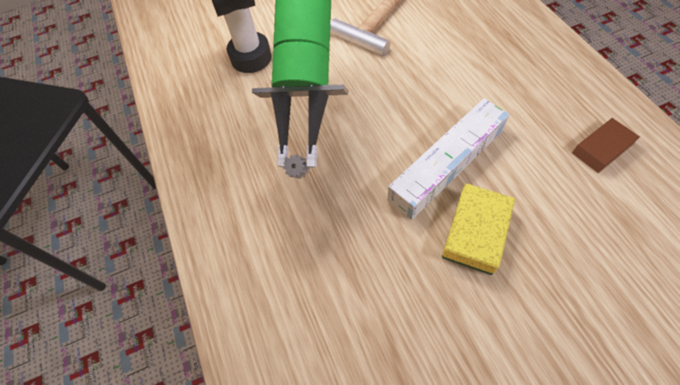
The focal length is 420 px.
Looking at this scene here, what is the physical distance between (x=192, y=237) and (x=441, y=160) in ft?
1.15

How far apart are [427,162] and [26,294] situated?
1.40 m

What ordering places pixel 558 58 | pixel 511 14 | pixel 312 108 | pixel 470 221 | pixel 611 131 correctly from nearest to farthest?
pixel 312 108 < pixel 470 221 < pixel 611 131 < pixel 558 58 < pixel 511 14

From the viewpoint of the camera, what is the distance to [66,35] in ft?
6.34

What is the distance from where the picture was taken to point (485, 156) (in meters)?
0.59

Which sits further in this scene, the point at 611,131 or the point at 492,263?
the point at 611,131

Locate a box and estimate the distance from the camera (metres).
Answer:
(447, 159), 0.550 metres

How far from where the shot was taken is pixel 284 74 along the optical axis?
0.45 m

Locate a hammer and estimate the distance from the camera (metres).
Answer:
(366, 29), 0.707 metres

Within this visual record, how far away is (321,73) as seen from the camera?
463 millimetres

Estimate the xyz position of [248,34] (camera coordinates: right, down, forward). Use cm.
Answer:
(-14.5, -24.9, 65.5)

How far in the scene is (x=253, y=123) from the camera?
0.65 metres

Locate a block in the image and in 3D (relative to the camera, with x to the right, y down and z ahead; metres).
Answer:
[605,144], at (0.360, -0.065, 0.565)

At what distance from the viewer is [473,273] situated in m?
0.51

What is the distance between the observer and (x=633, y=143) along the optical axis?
56.9 centimetres

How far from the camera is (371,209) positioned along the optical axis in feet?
1.85

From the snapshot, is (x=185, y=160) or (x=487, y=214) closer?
(x=487, y=214)

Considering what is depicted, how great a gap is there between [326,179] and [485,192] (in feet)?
0.70

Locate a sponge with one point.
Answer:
(479, 229)

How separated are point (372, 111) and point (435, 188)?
0.590ft

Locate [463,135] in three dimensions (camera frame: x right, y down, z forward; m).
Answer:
(0.168, -0.077, 0.566)
